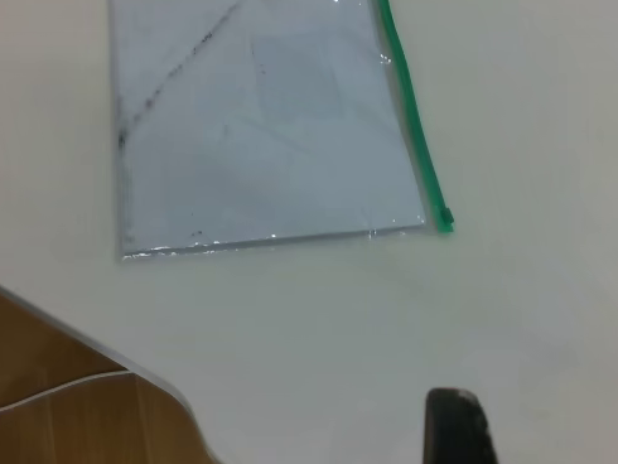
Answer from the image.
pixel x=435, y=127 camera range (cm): 60.6
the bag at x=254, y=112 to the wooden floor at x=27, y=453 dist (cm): 73.6
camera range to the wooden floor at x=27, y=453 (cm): 109.5
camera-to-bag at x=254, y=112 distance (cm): 59.5
